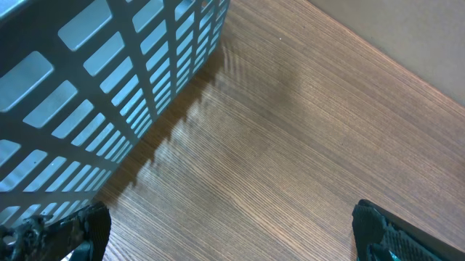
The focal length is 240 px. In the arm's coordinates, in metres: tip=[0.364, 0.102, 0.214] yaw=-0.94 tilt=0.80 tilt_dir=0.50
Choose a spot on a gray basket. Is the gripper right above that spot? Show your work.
Gray basket: pixel (102, 57)
Going straight down, the gripper lands at: (210, 212)
Error right in the image ≈ -0.068 m
Error up in the image ≈ 0.078 m
Image right, in the arm's axes = (cos(yaw), sin(yaw)) = (cos(-0.94), sin(-0.94)) = (0.590, -0.808)
Image up, in the arm's axes = (-sin(yaw), cos(yaw)) = (0.808, 0.590)
Move = error right × image right + error up × image up = -0.068 × (0.590, -0.808) + 0.078 × (0.808, 0.590) = (0.023, 0.101) m
Target = tip + move = (0.364, 0.102) + (0.023, 0.101) = (0.387, 0.203) m
Length of the move = √(0.023² + 0.101²) = 0.104 m
Lined up (within 0.02 m)? 0.104 ≥ 0.02, so no
